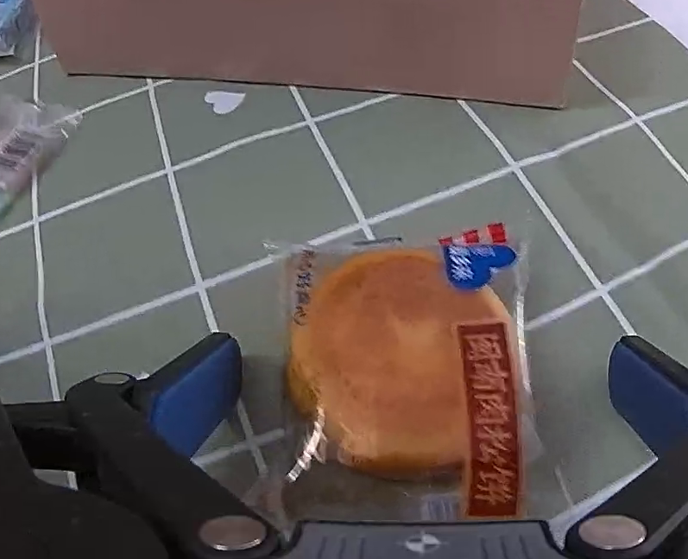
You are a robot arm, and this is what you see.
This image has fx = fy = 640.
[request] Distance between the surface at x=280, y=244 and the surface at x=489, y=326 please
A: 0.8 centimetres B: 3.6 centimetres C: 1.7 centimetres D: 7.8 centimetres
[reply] D
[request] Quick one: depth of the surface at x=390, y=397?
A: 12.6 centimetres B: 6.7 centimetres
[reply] A
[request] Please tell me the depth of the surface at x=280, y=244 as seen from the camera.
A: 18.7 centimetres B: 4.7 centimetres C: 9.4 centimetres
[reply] A
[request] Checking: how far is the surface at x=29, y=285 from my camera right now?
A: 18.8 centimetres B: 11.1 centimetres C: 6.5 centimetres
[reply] A
